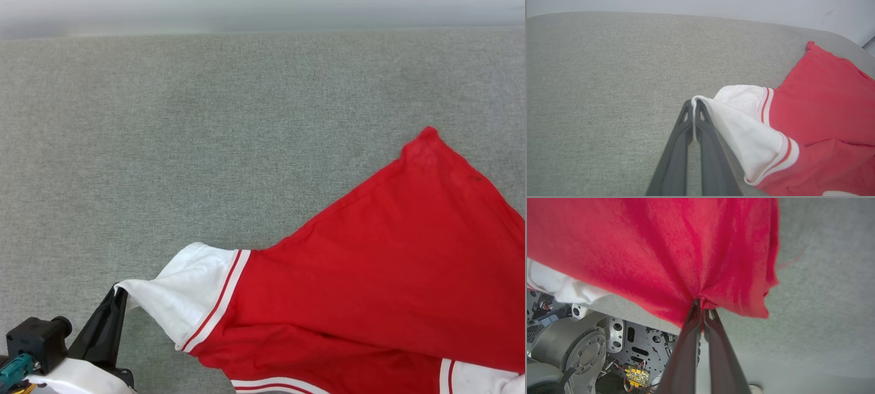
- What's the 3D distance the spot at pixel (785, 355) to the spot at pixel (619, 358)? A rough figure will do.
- around 52 centimeters
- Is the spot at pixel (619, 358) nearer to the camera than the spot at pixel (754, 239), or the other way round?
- the spot at pixel (754, 239)
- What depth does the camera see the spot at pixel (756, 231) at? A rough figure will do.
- around 7 centimeters
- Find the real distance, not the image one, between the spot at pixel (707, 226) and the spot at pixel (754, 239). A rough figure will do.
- around 3 centimeters
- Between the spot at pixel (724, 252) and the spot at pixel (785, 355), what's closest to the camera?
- the spot at pixel (724, 252)
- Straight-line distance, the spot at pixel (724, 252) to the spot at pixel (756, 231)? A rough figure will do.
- around 2 centimeters
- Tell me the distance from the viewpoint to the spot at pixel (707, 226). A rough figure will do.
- around 8 centimeters
